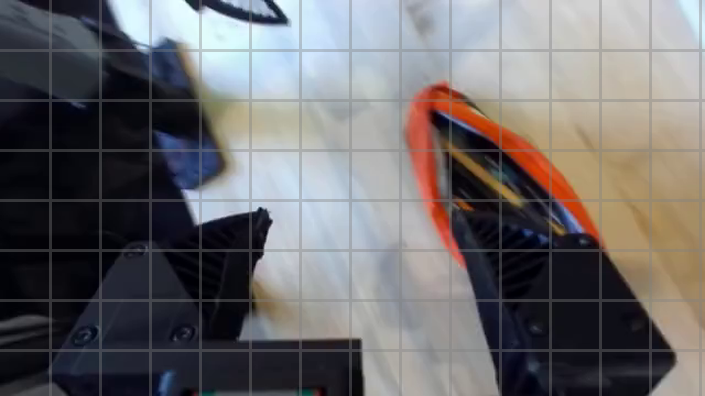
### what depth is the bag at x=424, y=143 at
386 mm

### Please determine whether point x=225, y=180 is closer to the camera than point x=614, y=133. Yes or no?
no

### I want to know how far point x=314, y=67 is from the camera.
494 mm

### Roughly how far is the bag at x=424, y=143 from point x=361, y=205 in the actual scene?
114 mm

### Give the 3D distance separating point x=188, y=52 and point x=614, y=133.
525 mm

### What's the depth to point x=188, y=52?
552 mm

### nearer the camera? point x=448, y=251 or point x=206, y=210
point x=448, y=251

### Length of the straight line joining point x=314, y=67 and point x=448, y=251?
271 mm

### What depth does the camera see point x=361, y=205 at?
461 mm

